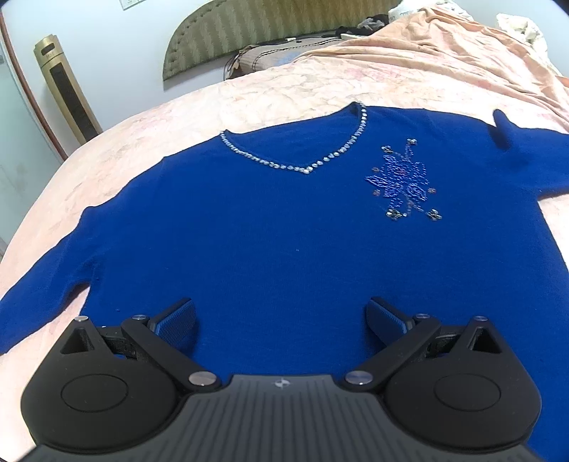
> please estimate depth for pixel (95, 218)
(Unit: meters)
About 0.282 meters
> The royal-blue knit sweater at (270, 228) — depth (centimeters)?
About 21.1 centimeters
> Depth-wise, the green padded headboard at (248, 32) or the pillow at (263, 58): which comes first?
The pillow
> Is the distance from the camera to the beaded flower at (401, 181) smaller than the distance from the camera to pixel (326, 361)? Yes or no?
No
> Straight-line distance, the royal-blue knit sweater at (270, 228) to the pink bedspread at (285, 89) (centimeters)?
About 34.8 centimeters
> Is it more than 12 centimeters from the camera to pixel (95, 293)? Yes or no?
Yes
